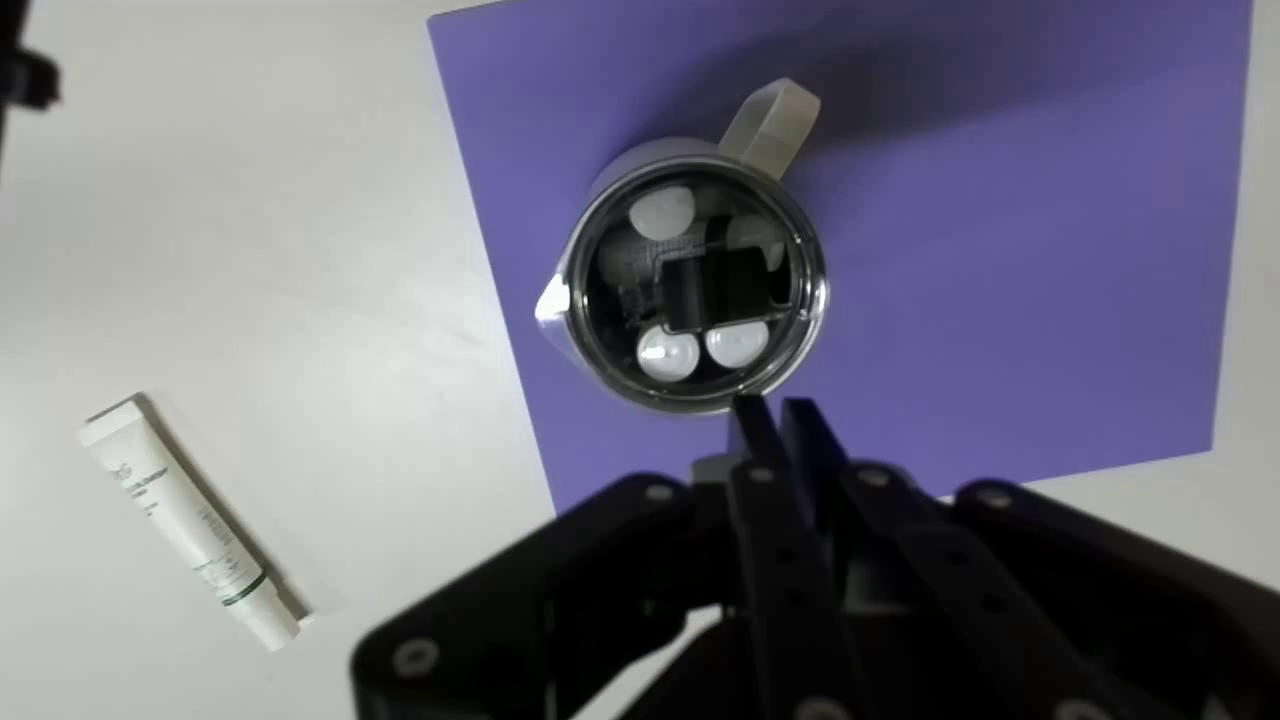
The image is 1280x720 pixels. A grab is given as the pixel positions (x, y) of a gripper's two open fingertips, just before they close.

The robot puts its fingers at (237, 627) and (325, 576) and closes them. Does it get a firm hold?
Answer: No

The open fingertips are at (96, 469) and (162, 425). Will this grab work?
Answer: No

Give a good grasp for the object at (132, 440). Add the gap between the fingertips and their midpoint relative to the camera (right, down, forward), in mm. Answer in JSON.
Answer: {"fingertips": [[163, 547], [243, 495]], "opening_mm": 55, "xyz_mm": [-218, 78, 363]}

